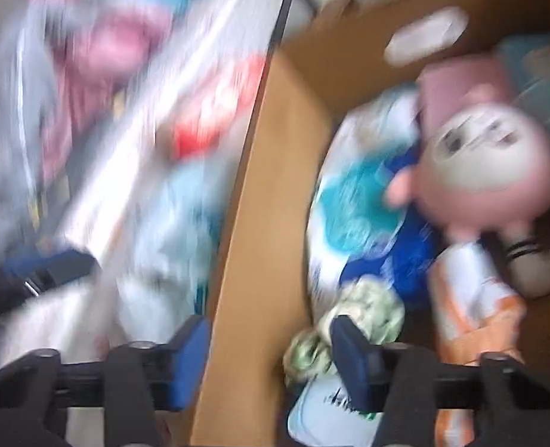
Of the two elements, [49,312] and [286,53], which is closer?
[286,53]

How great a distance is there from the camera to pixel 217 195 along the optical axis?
0.358 metres

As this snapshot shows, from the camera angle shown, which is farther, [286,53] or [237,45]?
[237,45]

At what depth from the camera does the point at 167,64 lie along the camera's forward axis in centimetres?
107.2

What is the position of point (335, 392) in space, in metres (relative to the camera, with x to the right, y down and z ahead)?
(0.033, 0.091, 0.228)

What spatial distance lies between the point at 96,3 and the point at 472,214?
1253mm

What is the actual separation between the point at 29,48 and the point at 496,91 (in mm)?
1197

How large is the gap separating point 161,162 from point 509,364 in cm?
75.8

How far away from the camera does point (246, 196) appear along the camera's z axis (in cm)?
30.5

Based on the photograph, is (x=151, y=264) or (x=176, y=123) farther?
(x=176, y=123)

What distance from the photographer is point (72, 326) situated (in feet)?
1.883

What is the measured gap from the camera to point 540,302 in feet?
0.761

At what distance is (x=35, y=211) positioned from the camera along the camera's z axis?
1009mm

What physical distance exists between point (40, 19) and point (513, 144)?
4.261ft

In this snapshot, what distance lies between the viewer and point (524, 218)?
0.244 metres

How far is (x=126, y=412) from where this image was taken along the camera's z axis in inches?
2.64

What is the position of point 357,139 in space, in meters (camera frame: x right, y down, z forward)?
(0.070, -0.071, 0.374)

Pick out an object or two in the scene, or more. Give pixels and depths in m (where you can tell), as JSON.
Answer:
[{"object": "green-white cloth", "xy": [357, 311]}, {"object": "doll", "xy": [482, 156], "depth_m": 0.244}, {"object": "teal-printed bag", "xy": [351, 203], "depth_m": 0.331}, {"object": "box wall", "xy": [238, 227], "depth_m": 0.286}]
